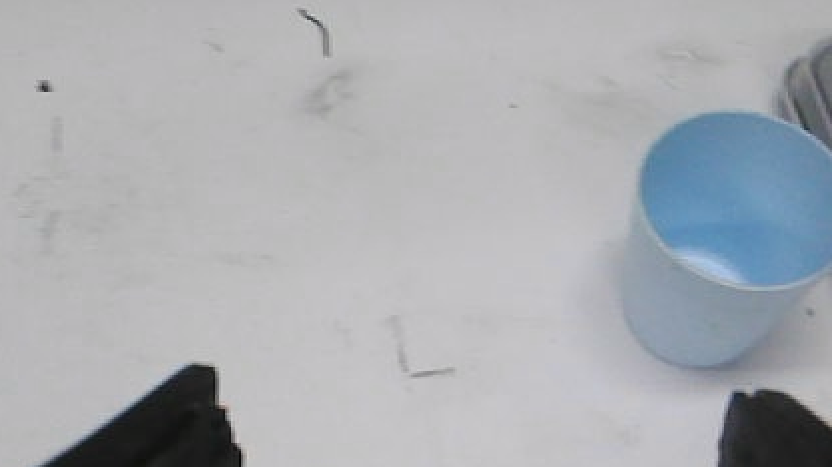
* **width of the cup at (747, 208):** 9.7 centimetres
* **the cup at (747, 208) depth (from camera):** 39.1 centimetres
